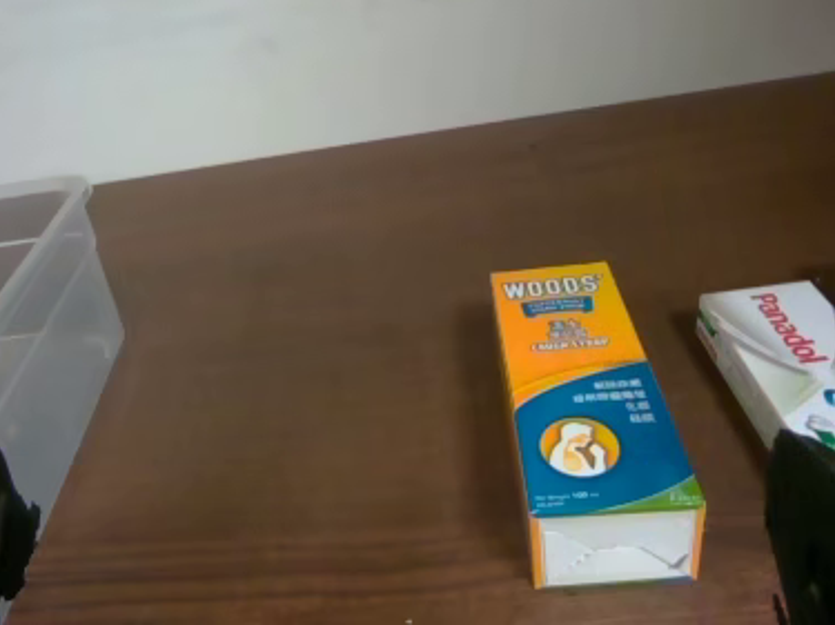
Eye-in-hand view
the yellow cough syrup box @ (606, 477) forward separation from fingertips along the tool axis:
11.1 cm
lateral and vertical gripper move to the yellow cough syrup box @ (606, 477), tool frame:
Right: 8.1 cm, then down: 10.5 cm
